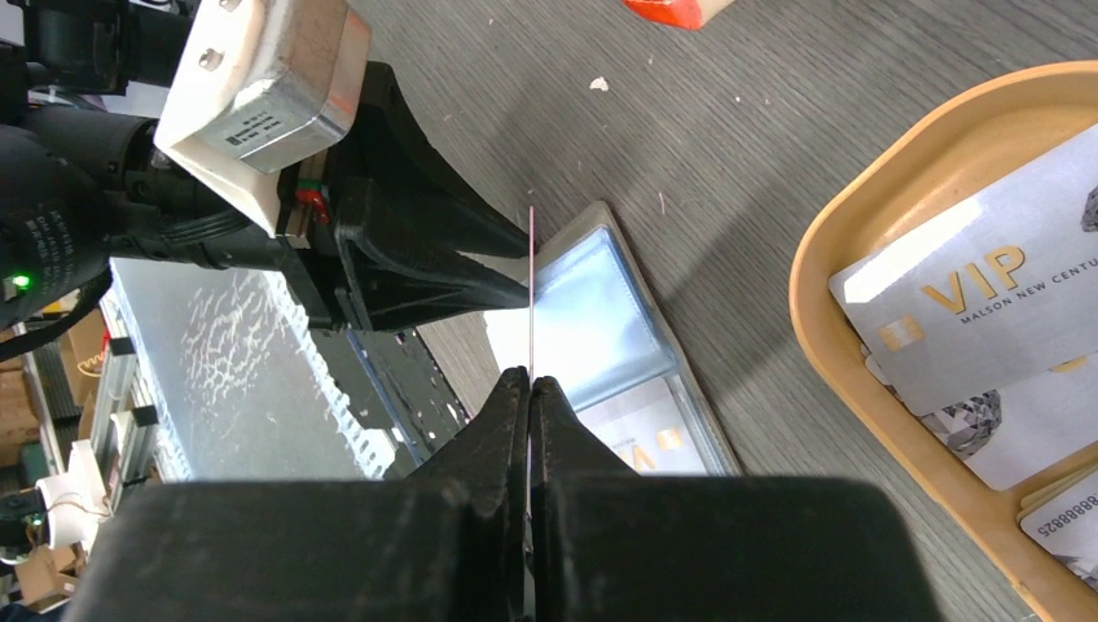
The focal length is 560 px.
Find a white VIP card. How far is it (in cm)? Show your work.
Position in the image: (970, 301)
Opposite edges: (960, 202), (1054, 365)
Apparent size = √((1054 − 960)² + (365 − 202)²) = 188 px
True size ≈ 5.4 cm
Distance = focal length × true size ÷ apparent size = 560 × 5.4 ÷ 188 = 16.1 cm
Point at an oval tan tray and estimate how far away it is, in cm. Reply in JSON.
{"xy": [1000, 123], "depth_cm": 16.2}
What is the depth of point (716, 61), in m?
0.224
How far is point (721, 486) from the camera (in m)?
0.034
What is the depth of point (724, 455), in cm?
23.1
